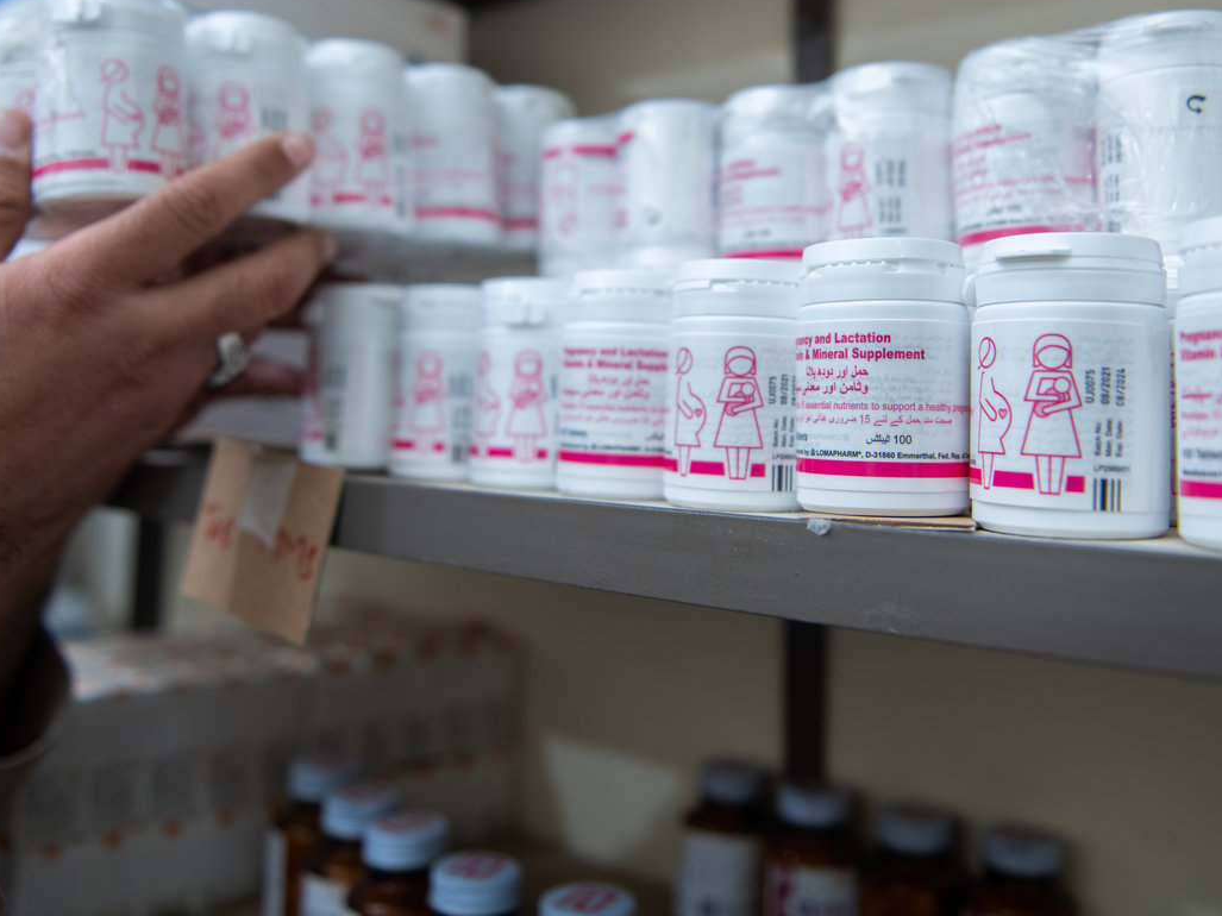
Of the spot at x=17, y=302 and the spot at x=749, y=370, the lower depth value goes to the spot at x=749, y=370.
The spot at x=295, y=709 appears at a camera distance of 28.9 inches.
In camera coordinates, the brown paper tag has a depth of 20.5 inches.
